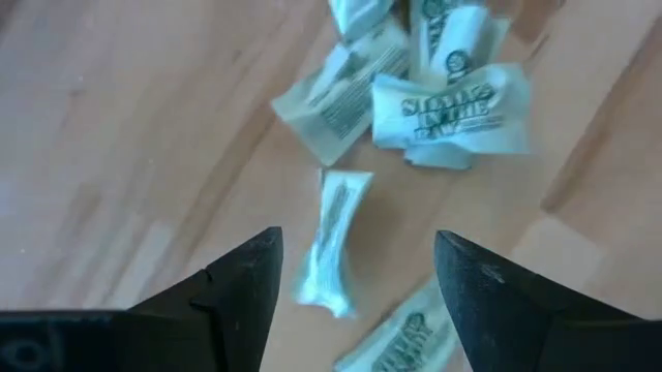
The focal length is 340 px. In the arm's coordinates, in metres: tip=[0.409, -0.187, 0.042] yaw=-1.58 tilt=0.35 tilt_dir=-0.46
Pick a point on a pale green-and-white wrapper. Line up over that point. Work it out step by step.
Pale green-and-white wrapper: at (321, 285)
Going straight down, the gripper lands at: (348, 234)
Error right in the picture ≈ -0.012 m
Error up in the picture ≈ -0.019 m
Picture right, in the arm's axes = (cos(yaw), sin(yaw)) = (cos(-1.58), sin(-1.58)) = (-0.009, -1.000)
Picture up, in the arm's axes = (-sin(yaw), cos(yaw)) = (1.000, -0.009)
Move = error right × picture right + error up × picture up = -0.012 × (-0.009, -1.000) + (-0.019) × (1.000, -0.009) = (-0.019, 0.012) m
New position = tip + move = (0.409, -0.187) + (-0.019, 0.012) = (0.390, -0.175) m
Distance to move = √((-0.019)² + 0.012²) = 0.022 m
Lined up to begin with (within 0.02 m)? 0.022 ≥ 0.02, so no
